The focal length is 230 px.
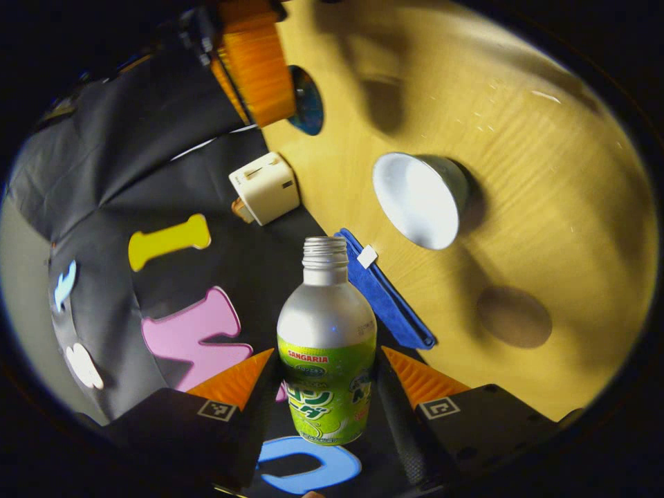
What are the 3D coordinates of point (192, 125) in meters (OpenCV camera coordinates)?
(-0.387, -0.396, 0.435)

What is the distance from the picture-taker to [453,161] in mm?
100

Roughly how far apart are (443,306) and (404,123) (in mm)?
226

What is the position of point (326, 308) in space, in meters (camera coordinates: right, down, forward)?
(-0.003, 0.034, 0.107)

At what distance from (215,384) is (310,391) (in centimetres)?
5.3

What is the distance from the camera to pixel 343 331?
0.334 ft

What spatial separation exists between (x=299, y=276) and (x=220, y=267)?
230 millimetres

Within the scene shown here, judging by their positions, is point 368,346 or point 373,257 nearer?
point 368,346

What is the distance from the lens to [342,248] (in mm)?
122

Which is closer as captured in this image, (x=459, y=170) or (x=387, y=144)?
(x=459, y=170)

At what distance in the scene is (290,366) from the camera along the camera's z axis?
0.106m

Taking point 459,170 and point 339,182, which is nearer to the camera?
point 459,170

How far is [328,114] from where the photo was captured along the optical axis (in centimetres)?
17.5

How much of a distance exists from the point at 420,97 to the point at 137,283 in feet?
2.538

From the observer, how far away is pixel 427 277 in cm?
23.1

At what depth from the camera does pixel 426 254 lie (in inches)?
7.95

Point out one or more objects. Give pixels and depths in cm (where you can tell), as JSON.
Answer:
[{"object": "water bottle", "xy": [327, 359]}, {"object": "brown coaster", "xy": [514, 317]}, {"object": "white teacup", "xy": [420, 200], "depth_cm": 10.5}, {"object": "desk", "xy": [541, 173]}]

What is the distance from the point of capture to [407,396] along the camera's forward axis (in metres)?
0.077
